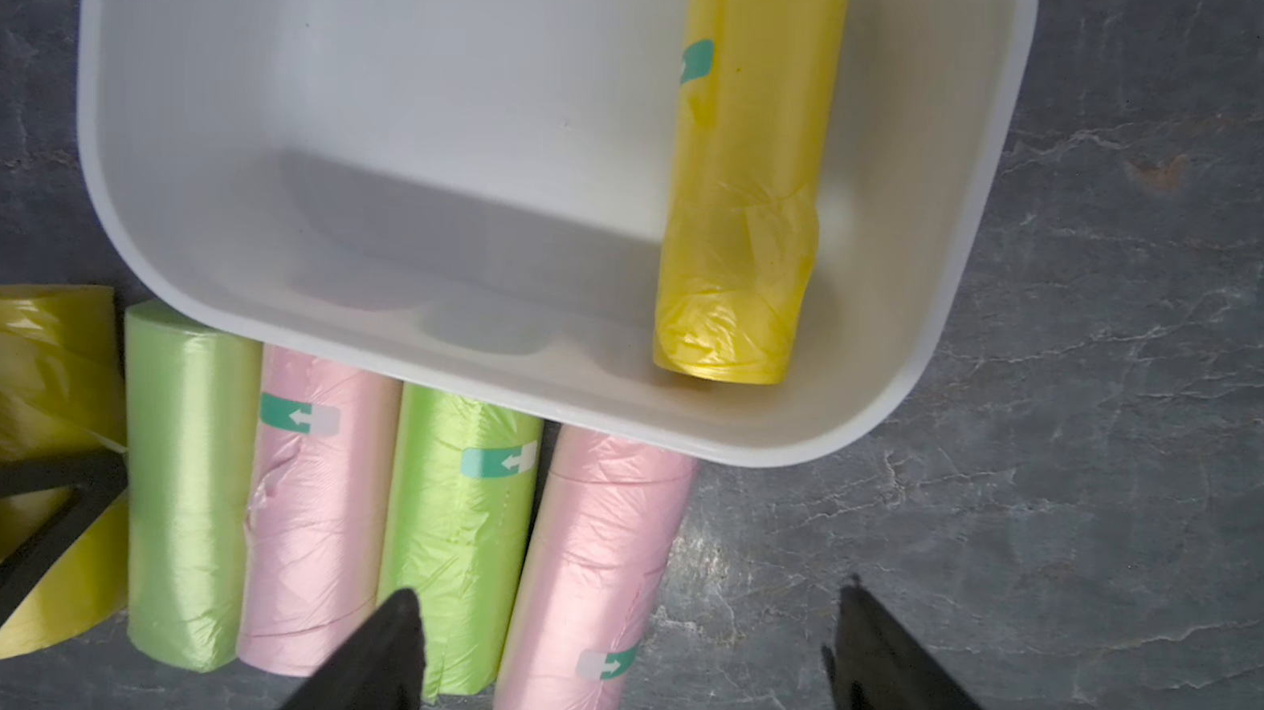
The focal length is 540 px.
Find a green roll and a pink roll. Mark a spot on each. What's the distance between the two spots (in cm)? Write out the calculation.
Green roll: at (194, 368), depth ≈ 18.3 cm
Pink roll: at (617, 485), depth ≈ 18.3 cm
Gap in the image plane ≈ 14.8 cm
Depth gap = 18.3 - 18.3 = 0.0 cm
Distance = √(gap in the image plane² + depth gap²) = √(14.8² + 0.0²) = 14.8 cm
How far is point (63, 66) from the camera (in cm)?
21.5
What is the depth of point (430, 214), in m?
0.213
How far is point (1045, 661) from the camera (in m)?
0.225
